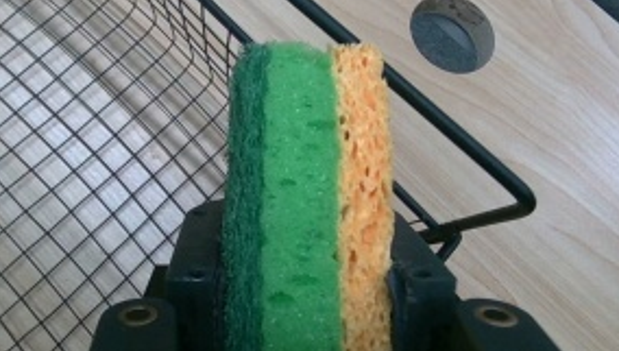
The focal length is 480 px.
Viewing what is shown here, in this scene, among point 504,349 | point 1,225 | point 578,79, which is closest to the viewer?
point 504,349

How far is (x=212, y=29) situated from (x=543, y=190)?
0.188 m

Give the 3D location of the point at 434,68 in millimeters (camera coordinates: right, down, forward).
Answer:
(65, -56, 267)

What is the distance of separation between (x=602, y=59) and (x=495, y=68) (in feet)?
0.224

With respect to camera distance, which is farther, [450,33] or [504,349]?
[450,33]

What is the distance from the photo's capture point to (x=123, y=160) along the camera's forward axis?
0.681 ft

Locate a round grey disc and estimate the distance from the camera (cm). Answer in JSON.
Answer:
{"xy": [452, 31], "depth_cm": 28.9}

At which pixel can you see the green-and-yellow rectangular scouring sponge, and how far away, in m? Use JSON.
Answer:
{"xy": [306, 243], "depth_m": 0.072}

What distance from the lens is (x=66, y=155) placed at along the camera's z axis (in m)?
0.202

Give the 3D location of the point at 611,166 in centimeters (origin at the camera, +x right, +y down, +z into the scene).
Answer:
(16.0, -0.4, 27.5)

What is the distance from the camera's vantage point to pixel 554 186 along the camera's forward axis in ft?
0.861

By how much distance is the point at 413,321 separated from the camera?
2.96 inches

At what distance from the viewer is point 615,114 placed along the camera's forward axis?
0.286 m

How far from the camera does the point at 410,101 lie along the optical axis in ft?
0.368

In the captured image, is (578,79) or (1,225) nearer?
(1,225)

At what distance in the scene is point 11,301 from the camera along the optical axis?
7.04 inches

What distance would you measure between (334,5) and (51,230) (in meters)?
0.182

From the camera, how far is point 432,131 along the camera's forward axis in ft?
0.836

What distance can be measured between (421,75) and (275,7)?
0.084 metres
